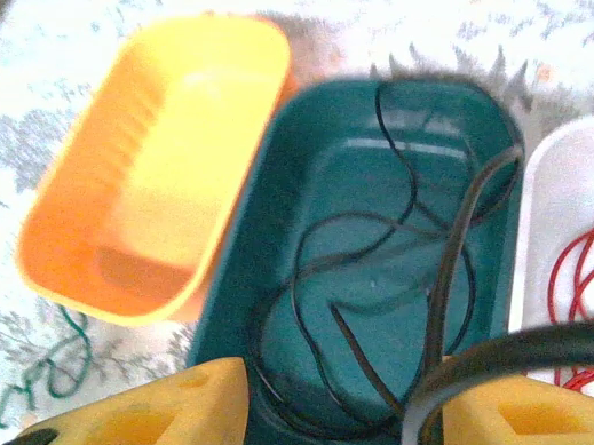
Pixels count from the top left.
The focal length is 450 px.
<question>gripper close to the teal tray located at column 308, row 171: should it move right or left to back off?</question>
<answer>right</answer>
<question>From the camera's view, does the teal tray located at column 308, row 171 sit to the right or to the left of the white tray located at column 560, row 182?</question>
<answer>left</answer>
